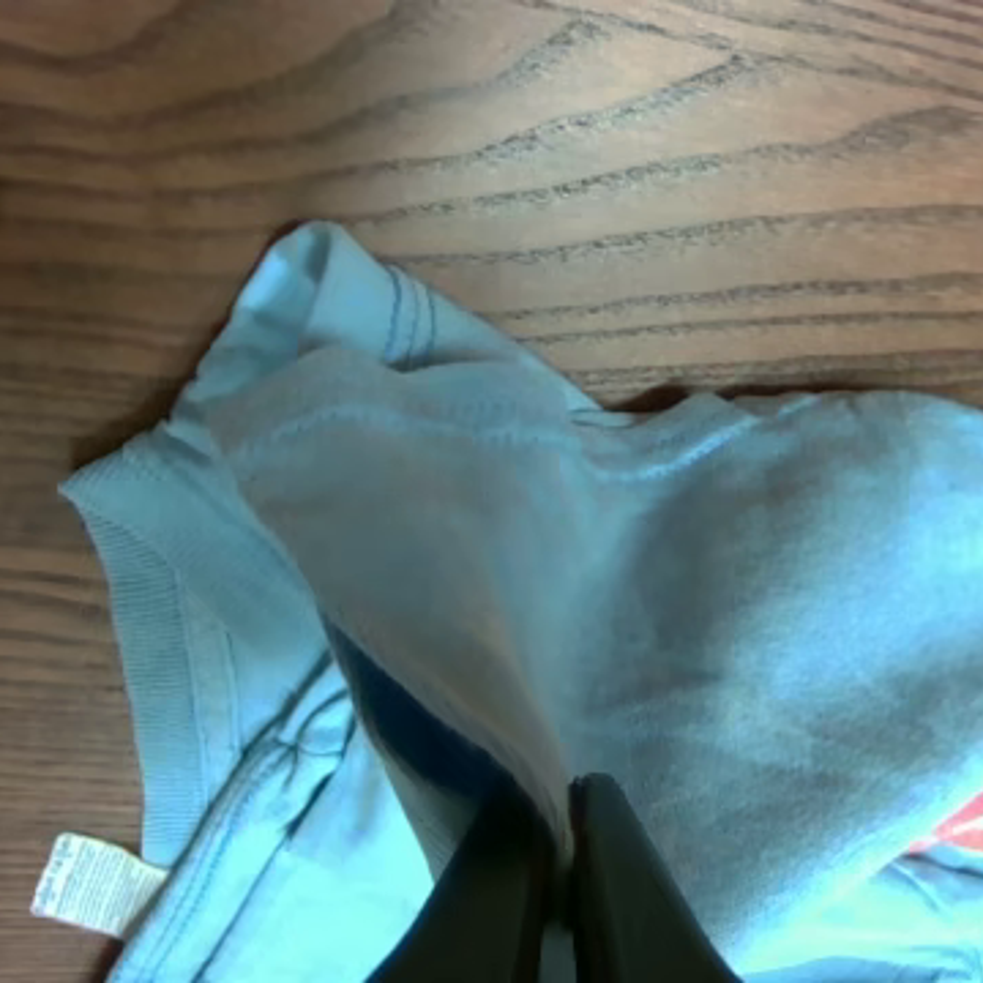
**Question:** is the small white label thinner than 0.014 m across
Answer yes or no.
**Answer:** no

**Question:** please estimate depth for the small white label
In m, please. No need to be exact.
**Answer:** 0.22 m

